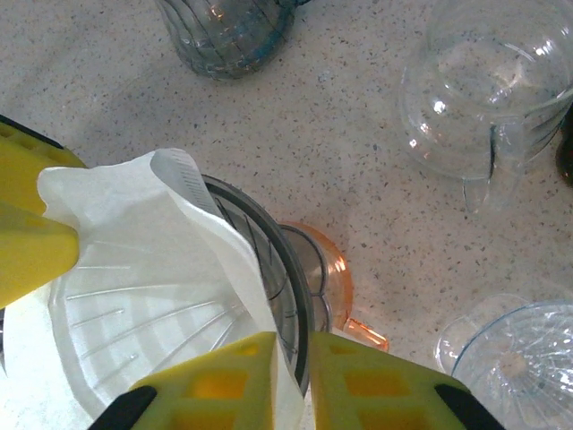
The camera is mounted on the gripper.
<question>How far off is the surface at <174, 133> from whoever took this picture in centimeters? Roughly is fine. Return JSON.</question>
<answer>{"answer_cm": 31}</answer>
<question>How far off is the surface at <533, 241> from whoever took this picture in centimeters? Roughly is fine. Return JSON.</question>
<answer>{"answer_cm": 23}</answer>
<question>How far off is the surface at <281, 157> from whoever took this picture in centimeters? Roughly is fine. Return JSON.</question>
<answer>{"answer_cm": 28}</answer>
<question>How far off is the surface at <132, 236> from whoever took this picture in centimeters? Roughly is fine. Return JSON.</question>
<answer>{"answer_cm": 13}</answer>
